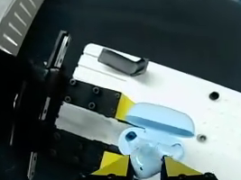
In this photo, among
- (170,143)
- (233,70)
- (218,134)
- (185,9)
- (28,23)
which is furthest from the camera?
(28,23)

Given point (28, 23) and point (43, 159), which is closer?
point (43, 159)

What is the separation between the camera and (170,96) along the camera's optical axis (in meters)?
0.251

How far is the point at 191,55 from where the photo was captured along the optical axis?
26.7 cm

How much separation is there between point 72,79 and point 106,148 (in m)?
0.060

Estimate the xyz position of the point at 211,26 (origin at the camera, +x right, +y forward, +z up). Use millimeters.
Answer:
(146, 271, 104)

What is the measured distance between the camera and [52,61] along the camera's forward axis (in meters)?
0.150

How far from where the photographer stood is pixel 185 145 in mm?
234

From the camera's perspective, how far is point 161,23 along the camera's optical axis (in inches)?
11.20

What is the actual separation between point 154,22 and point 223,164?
238mm

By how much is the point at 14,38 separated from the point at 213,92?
0.332 metres

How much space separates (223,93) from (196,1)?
168 mm

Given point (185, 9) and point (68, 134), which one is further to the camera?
point (185, 9)

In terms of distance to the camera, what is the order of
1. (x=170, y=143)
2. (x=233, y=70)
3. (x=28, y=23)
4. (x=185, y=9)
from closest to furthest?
(x=170, y=143) → (x=233, y=70) → (x=185, y=9) → (x=28, y=23)

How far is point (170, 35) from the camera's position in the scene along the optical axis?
10.94 inches

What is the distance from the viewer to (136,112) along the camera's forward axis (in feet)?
0.403

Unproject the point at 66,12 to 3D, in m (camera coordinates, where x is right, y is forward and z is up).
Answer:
(-0.102, 0.317, 0.140)

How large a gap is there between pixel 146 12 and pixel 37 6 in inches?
8.35

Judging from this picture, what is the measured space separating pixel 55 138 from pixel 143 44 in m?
0.194

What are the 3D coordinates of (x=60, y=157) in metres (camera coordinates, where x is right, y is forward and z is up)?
(-0.049, 0.142, -0.054)

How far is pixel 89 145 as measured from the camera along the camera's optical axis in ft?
0.463

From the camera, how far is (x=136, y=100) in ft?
0.843
